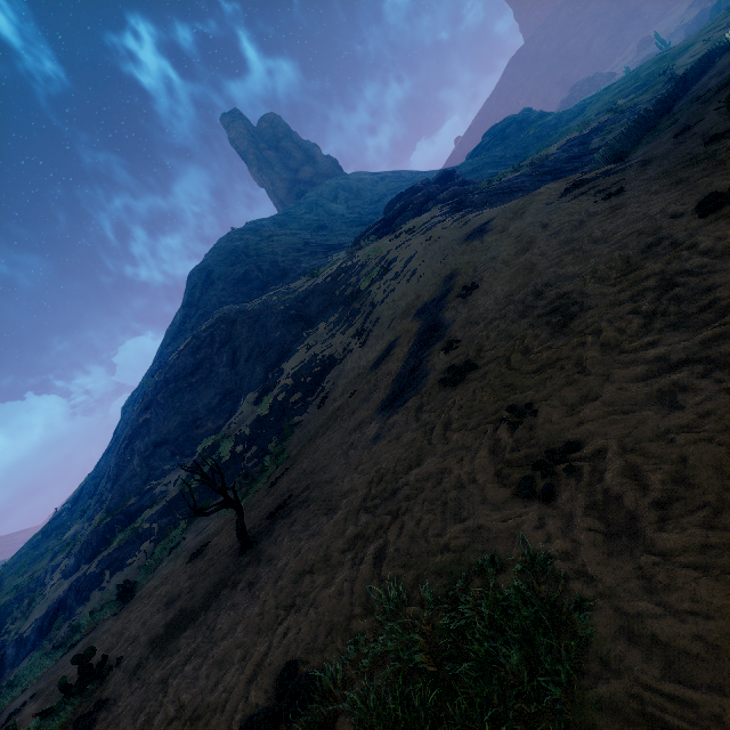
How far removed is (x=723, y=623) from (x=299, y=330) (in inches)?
832

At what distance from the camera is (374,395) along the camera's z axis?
9148 mm

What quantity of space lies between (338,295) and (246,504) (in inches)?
512

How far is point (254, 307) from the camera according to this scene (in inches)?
1082

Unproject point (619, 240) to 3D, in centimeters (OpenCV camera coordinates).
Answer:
(393, -193, 563)

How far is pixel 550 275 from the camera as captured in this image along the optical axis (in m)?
6.46

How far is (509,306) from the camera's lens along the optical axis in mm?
6797

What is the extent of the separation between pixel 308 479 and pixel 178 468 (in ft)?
57.9

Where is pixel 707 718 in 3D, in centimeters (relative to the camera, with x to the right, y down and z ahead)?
(106, 109, 113)

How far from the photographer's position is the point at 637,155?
46.4ft

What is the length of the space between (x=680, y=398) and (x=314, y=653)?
10.1ft

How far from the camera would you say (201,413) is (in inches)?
976

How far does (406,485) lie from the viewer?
13.3 ft

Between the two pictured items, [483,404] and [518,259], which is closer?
[483,404]

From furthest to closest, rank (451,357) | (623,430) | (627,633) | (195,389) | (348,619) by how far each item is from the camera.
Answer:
(195,389), (451,357), (348,619), (623,430), (627,633)

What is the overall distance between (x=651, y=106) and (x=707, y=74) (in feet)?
22.5

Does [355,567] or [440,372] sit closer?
[355,567]

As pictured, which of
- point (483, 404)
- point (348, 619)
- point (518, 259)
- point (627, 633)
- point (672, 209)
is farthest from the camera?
point (518, 259)

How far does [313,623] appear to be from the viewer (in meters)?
3.08

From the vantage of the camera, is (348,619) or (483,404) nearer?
(348,619)

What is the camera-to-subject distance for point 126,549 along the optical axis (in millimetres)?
17203

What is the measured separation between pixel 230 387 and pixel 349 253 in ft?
42.4

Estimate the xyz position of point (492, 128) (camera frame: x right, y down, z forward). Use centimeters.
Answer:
(2339, -4353, 6712)
